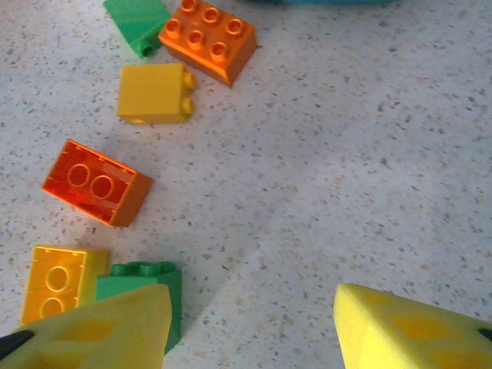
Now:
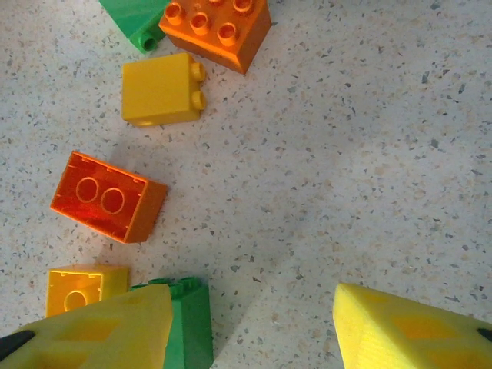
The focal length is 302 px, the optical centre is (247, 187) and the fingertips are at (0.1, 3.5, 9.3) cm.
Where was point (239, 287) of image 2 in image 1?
[209, 273]
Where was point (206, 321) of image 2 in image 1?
[176, 302]
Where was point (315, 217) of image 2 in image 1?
[281, 216]
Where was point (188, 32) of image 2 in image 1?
[184, 46]
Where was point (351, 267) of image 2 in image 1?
[308, 261]
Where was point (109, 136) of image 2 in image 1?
[101, 129]
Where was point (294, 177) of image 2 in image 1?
[266, 180]
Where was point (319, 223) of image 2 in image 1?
[283, 221]
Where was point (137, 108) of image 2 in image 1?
[132, 106]
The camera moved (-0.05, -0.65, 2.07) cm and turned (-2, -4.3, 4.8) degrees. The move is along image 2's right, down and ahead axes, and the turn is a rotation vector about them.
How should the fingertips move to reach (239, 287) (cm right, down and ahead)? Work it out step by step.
In image 1: (209, 273)
Lens distortion: small
Without the rotation = (209, 273) rotated by (2, 4.3, -4.8) degrees = (239, 263)
Shift in y = 263 − 287 = -24 px
Pixels from centre = 263 − 187 = 76 px
Depth = (focal length × move down − pixels from centre × move ahead) ÷ shift = (302 × (-0.65) − 76 × 2.07) ÷ (-24) = (-196.3 − 157.32) ÷ (-24) = -353.62 ÷ (-24) = 14.7 cm
Right of the camera = (x − centre x) × depth ÷ focal length = (239 − 247) × 14.7 ÷ 302 = -0.4 cm
Down from the camera = (y − centre y) × depth ÷ focal length = (287 − 187) × 14.7 ÷ 302 = 4.9 cm
Offset = (right, down, depth) − fingertips = (-0.4, 4.9, 14.7) − (0.1, 3.5, 9.3) = (-0.5, 1.4, 5.4) cm
Would closing now pinch that exact spot? no
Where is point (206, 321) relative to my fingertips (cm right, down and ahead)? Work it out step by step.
In image 1: (176, 302)
Lens distortion: small
Without the rotation = (176, 302) rotated by (2, 4.3, -4.8) degrees = (209, 293)
Shift in y = 293 − 321 = -28 px
Pixels from centre = 293 − 187 = 106 px
Depth = (focal length × move down − pixels from centre × move ahead) ÷ shift = (302 × (-0.65) − 106 × 2.07) ÷ (-28) = (-196.3 − 219.42) ÷ (-28) = -415.72 ÷ (-28) = 14.8 cm
Right of the camera = (x − centre x) × depth ÷ focal length = (206 − 247) × 14.8 ÷ 302 = -2.0 cm
Down from the camera = (y − centre y) × depth ÷ focal length = (321 − 187) × 14.8 ÷ 302 = 6.6 cm
Offset = (right, down, depth) − fingertips = (-2.0, 6.6, 14.8) − (0.1, 3.5, 9.3) = (-2.1, 3.1, 5.5) cm
Would closing now pinch that exact spot? no
